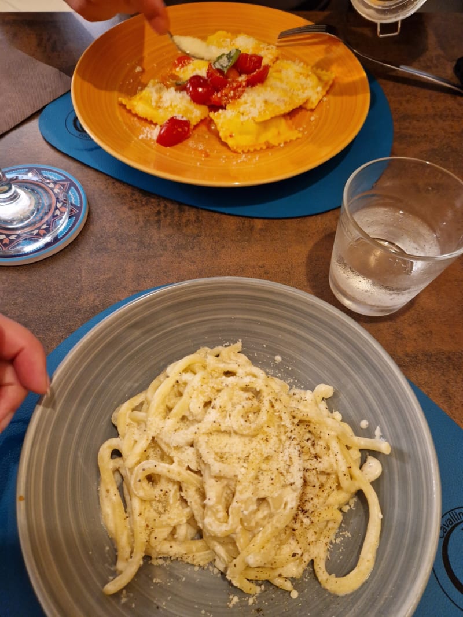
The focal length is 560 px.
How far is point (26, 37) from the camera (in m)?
0.673
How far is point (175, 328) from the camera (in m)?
0.434
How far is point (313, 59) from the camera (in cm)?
63.5
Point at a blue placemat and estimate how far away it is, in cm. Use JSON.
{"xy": [236, 199], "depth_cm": 54.6}
